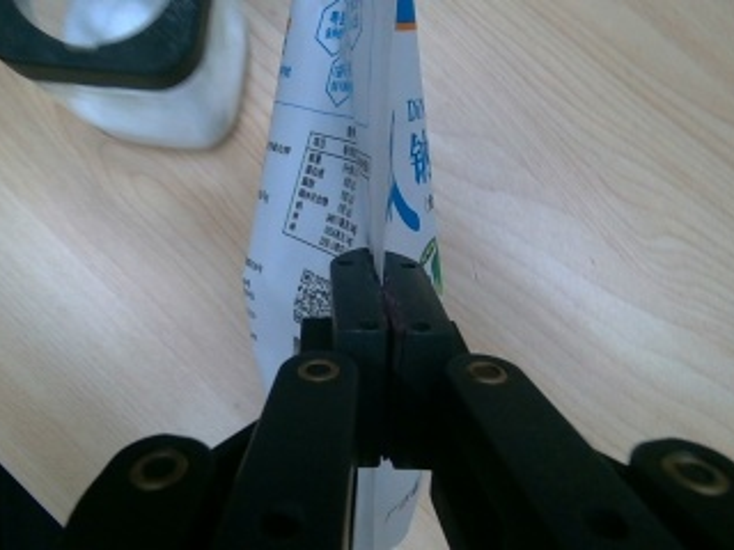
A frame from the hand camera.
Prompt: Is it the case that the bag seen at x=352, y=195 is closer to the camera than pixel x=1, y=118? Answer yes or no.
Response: Yes

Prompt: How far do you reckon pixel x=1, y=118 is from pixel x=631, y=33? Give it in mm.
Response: About 312 mm

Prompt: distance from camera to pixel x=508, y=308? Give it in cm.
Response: About 24.1 cm

